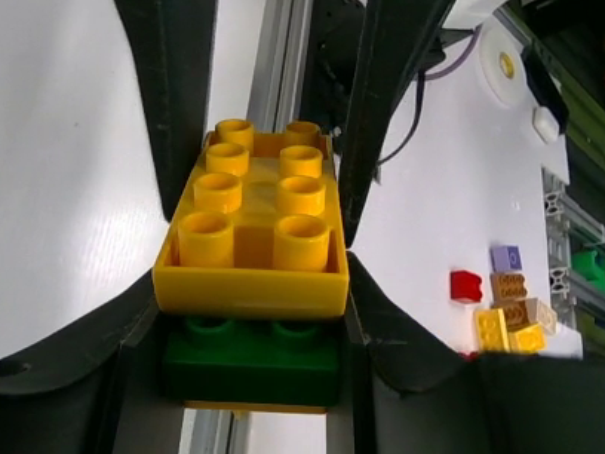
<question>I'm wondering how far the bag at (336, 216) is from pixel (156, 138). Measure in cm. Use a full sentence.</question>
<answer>I can't see the bag here.</answer>
<question>How far into the scene is pixel (601, 278), counting from the camera (cm)? Use a full sentence.</question>
<answer>The z-distance from the camera to pixel (601, 278) is 93.6 centimetres.</answer>
<question>Find the dark green plastic brick and give the pixel.</question>
<answer>(252, 359)</answer>
